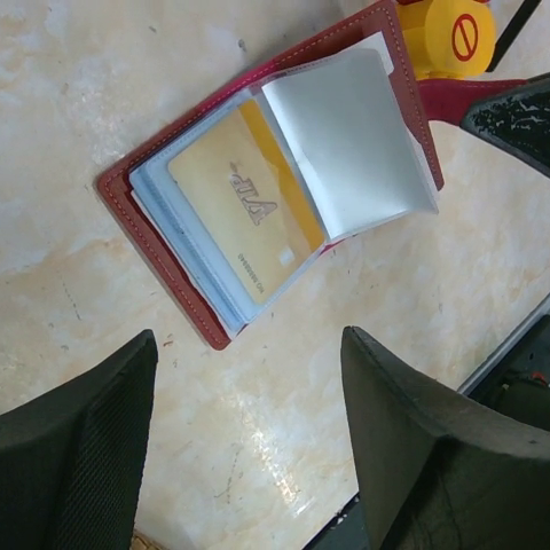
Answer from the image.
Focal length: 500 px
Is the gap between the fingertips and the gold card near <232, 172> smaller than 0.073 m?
No
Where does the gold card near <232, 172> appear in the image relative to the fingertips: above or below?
Above
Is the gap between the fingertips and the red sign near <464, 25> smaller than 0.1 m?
No
